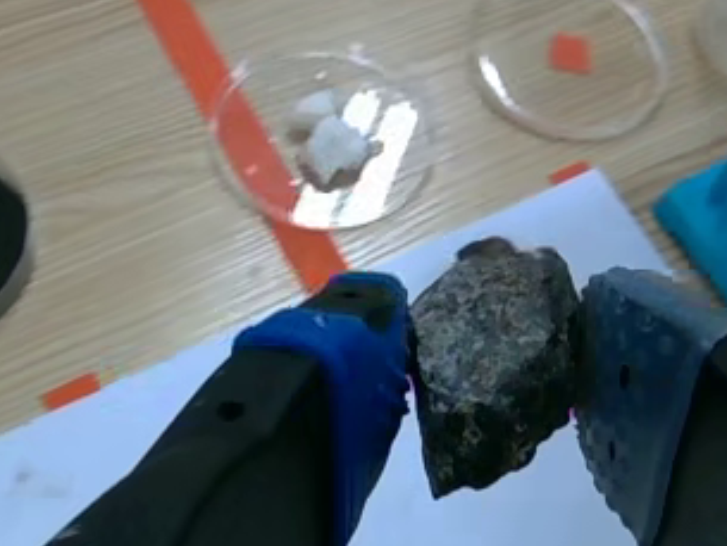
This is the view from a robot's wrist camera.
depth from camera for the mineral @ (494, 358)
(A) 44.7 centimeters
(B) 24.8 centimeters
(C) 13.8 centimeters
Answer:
(C) 13.8 centimeters
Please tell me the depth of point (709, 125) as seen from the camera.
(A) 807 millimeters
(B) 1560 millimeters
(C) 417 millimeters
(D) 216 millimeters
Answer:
(C) 417 millimeters
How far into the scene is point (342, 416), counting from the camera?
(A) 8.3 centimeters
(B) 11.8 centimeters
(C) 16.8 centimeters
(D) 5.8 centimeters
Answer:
(B) 11.8 centimeters
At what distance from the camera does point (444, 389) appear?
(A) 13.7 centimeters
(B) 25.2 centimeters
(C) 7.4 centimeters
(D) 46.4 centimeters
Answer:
(A) 13.7 centimeters
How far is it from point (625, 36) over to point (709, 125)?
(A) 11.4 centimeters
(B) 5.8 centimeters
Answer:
(B) 5.8 centimeters
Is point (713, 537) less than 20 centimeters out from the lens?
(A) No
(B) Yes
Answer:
(B) Yes
